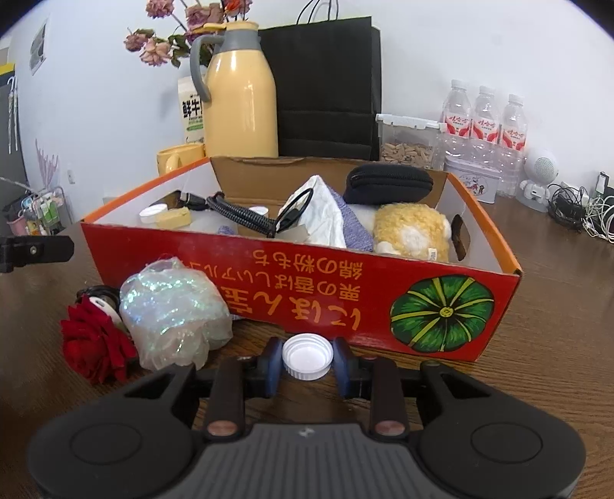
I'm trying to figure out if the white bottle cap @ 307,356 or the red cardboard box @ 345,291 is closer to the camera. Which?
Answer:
The white bottle cap.
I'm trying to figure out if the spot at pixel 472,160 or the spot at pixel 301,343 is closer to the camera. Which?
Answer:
The spot at pixel 301,343.
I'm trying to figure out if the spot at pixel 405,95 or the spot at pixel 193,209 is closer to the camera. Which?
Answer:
The spot at pixel 193,209.
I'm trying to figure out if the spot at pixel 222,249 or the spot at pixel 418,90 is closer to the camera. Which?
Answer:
The spot at pixel 222,249.
